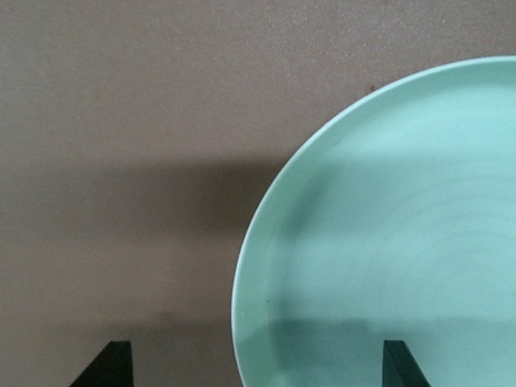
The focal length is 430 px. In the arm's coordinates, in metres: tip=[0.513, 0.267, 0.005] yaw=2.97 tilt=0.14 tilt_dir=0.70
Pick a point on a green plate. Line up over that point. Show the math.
Green plate: at (455, 217)
Spot straight below the gripper: (257, 350)
Gap right in the image ≈ 0.074 m
Gap up in the image ≈ 0.049 m
Image right, in the arm's axes = (cos(yaw), sin(yaw)) = (cos(2.97), sin(2.97)) = (-0.985, 0.171)
Image up, in the arm's axes = (-sin(yaw), cos(yaw)) = (-0.171, -0.985)
Move = gap right × image right + gap up × image up = 0.074 × (-0.985, 0.171) + 0.049 × (-0.171, -0.985) = (-0.081, -0.036) m
Goal = tip + move = (0.513, 0.267) + (-0.081, -0.036) = (0.432, 0.231) m
Length of the move = √((-0.081)² + (-0.036)²) = 0.089 m
Lined up before the move (within 0.02 m)? 0.089 ≥ 0.02, so no
